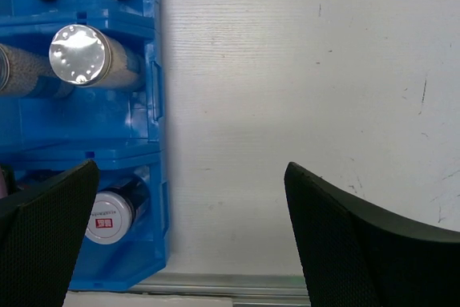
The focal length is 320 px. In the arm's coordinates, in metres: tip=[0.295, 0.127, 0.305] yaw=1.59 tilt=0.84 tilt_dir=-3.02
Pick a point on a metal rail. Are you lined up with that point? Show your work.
Metal rail: at (211, 282)
Where the gripper would land, going straight down: (223, 135)
Error right in the image ≈ -0.017 m
Error up in the image ≈ -0.219 m
Image right, in the arm's axes = (cos(yaw), sin(yaw)) = (cos(1.59), sin(1.59)) = (-0.019, 1.000)
Image up, in the arm's axes = (-sin(yaw), cos(yaw)) = (-1.000, -0.019)
Move = error right × image right + error up × image up = -0.017 × (-0.019, 1.000) + (-0.219) × (-1.000, -0.019) = (0.219, -0.013) m
New position = tip + move = (0.295, 0.127) + (0.219, -0.013) = (0.514, 0.114) m
Length of the move = √(0.219² + (-0.013)²) = 0.219 m
Lined up (within 0.02 m)? 0.219 ≥ 0.02, so no
